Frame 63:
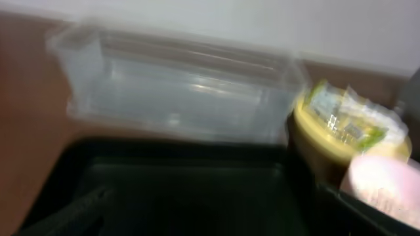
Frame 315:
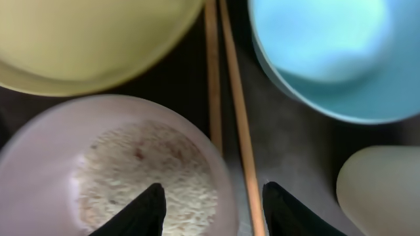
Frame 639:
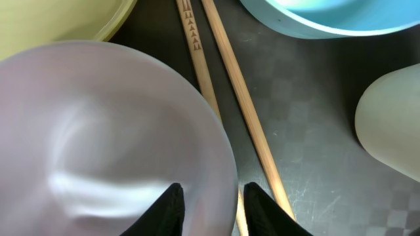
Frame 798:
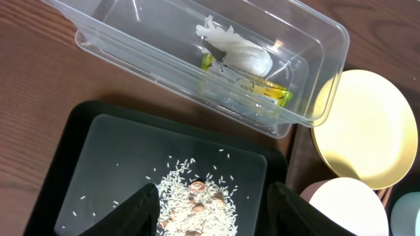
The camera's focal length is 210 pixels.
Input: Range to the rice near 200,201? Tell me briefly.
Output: It's about 28.2 cm away.
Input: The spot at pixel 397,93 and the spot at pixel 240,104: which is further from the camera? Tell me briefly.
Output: The spot at pixel 397,93.
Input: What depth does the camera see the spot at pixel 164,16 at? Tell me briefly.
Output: Roughly 31.8 cm.
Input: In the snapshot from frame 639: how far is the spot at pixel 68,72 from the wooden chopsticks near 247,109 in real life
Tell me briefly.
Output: 8.9 cm or so.
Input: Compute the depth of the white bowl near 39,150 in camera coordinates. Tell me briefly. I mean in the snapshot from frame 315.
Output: That's 12.4 cm.
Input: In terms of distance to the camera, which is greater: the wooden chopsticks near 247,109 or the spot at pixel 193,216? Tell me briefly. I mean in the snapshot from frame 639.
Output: The wooden chopsticks near 247,109, by depth.
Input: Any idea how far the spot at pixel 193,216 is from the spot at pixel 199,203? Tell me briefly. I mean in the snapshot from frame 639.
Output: About 0.7 cm, straight-line.
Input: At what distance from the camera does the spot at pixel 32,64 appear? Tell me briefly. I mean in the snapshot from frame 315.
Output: Roughly 14.0 cm.
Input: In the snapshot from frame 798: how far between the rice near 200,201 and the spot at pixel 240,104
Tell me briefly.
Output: Estimated: 14.0 cm.
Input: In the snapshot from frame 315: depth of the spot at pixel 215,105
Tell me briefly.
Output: Roughly 14.1 cm.
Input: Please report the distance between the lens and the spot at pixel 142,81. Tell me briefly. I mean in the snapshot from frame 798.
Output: It's roughly 30.0 cm from the lens.
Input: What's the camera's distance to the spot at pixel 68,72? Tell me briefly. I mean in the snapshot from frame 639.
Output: About 9.2 cm.
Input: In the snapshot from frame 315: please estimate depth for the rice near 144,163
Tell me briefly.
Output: Close to 13.3 cm.
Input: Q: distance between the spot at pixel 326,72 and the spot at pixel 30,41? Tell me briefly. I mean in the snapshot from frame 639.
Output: Straight line: 17.4 cm.
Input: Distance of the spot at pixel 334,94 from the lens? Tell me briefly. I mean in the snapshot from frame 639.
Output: Depth: 12.9 cm.
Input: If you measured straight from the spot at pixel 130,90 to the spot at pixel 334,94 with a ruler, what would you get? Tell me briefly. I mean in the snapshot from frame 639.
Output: They're about 11.7 cm apart.
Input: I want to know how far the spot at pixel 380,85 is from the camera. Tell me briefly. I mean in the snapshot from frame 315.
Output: I'd estimate 12.3 cm.
